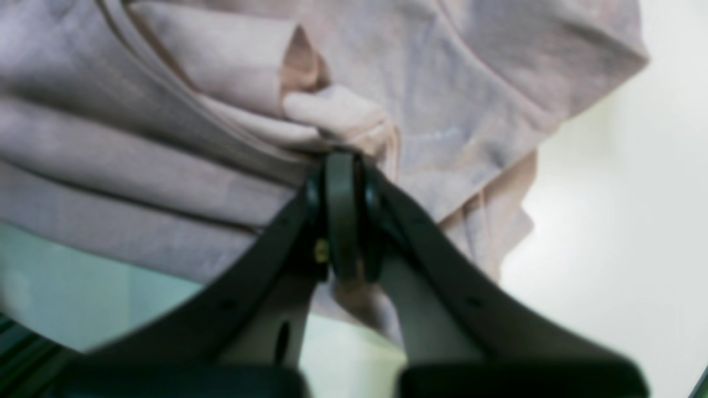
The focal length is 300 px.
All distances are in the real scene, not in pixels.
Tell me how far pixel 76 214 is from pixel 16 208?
0.027m

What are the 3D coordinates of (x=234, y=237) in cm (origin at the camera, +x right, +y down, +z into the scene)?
(-4.7, 1.5, 11.9)

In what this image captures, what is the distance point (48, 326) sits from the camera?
5.33 inches

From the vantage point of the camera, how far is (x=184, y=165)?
113mm

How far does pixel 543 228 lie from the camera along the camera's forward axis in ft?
0.395

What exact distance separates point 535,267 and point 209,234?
0.433 feet

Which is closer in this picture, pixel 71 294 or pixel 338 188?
pixel 338 188

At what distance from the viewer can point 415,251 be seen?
0.232ft

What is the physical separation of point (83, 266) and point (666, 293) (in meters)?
0.246

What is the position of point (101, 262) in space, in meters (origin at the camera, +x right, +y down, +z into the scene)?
(-0.107, 0.027, 0.127)

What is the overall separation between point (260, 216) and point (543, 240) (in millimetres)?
112

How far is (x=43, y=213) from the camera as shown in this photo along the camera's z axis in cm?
11.8

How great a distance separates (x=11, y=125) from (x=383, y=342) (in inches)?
6.49

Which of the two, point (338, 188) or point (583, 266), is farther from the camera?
point (583, 266)

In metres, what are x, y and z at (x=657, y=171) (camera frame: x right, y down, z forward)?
(0.113, -0.011, 0.112)

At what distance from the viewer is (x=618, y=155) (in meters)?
0.113

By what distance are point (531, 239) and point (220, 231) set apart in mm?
124

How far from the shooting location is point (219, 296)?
0.193ft

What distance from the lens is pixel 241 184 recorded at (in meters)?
0.115

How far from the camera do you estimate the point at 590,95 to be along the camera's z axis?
10.1 cm
